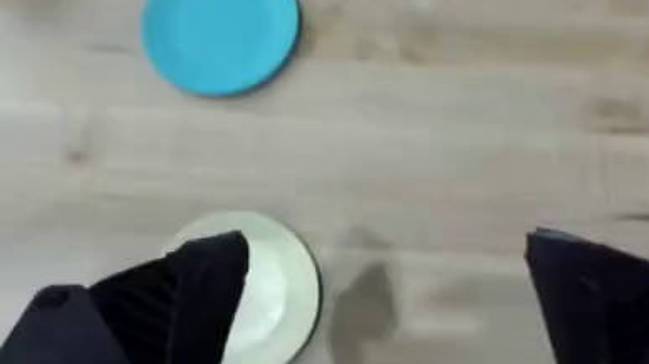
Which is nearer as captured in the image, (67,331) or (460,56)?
(67,331)

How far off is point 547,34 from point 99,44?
12.90 inches

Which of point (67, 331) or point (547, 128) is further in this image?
point (547, 128)

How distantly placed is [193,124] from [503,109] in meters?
0.220

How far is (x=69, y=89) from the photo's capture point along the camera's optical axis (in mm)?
469

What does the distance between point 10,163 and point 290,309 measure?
228mm

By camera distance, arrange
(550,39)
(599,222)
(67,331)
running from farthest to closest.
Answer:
1. (550,39)
2. (599,222)
3. (67,331)

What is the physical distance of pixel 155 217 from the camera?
0.439 metres

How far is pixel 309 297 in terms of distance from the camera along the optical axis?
1.350ft

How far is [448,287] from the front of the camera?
0.402 meters

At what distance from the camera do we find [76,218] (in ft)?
1.463

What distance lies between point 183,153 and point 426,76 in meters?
0.181

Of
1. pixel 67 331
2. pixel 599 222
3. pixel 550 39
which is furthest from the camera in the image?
pixel 550 39

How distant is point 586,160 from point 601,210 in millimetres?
36

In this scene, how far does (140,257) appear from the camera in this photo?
0.434m

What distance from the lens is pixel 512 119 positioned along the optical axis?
421 mm

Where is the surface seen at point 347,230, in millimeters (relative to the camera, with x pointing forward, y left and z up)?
(419, -17, -33)

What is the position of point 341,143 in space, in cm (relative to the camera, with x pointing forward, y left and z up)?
(43.4, -1.2, 2.7)

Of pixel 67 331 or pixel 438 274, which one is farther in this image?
pixel 438 274

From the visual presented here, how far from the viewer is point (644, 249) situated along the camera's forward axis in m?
0.391

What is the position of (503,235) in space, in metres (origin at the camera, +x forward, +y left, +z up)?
(0.405, -0.121, -0.036)

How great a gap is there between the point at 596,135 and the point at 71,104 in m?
0.375

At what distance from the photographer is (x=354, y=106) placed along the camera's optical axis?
0.438 m
